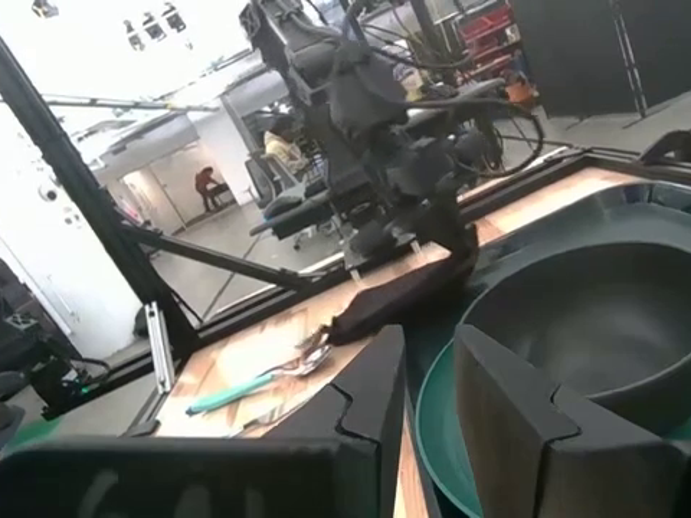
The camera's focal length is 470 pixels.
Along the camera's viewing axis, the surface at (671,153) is 1.9 feet out.
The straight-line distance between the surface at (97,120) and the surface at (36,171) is 2.3 feet.
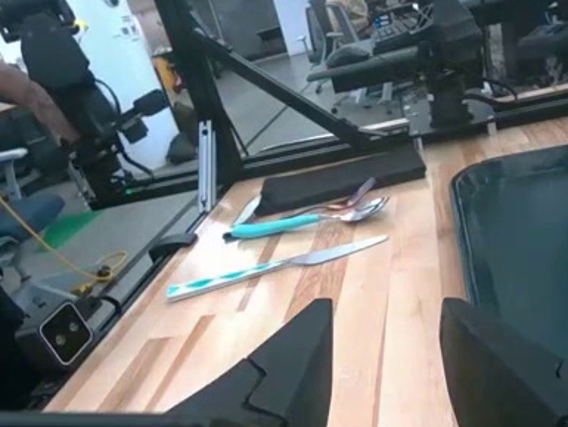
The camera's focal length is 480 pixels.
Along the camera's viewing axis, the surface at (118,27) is 12.3 feet out.
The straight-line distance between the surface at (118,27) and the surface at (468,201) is 12.5 feet.
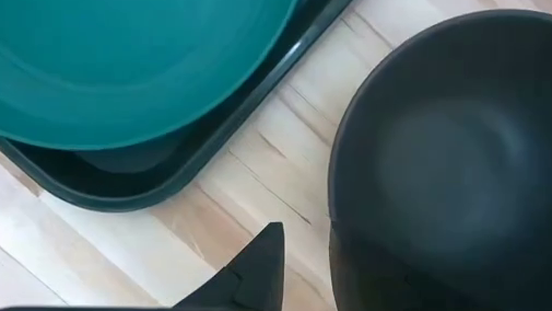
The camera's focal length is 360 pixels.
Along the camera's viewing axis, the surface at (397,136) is 0.7 feet out.
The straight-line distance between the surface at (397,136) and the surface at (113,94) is 0.6 feet.
